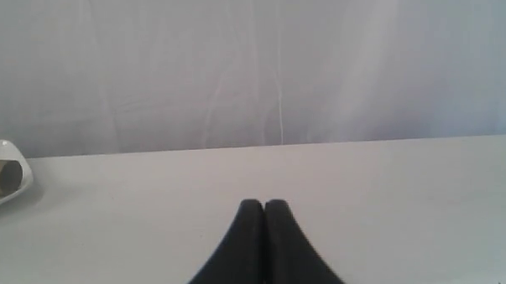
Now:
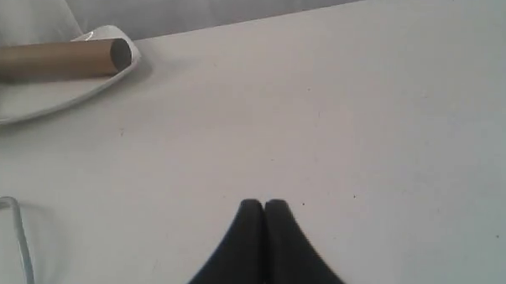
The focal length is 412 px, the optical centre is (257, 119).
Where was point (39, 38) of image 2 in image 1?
out of view
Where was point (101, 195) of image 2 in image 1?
out of view
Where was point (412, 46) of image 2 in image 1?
[298, 198]
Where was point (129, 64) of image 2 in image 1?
[18, 187]
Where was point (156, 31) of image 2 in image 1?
[56, 150]
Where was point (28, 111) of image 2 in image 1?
out of view
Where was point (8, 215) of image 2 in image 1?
out of view
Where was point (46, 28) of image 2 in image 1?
out of view
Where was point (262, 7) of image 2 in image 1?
[169, 140]
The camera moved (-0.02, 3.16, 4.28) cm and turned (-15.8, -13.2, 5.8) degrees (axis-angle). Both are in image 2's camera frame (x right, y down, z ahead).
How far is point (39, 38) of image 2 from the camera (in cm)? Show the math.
In image 1: out of view, so can't triangulate
Estimated depth ≈ 77.6 cm
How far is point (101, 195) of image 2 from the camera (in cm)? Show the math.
In image 1: out of view, so can't triangulate
Estimated depth ≈ 39.7 cm
